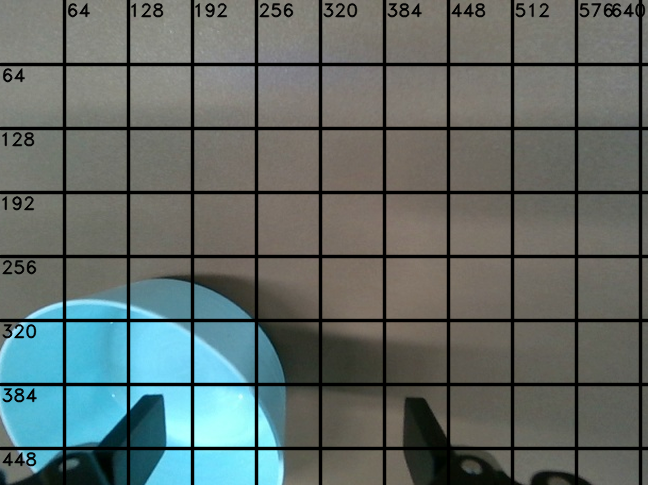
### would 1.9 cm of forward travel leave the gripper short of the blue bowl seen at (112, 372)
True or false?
true

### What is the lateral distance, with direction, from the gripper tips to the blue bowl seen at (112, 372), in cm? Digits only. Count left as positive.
+9.0

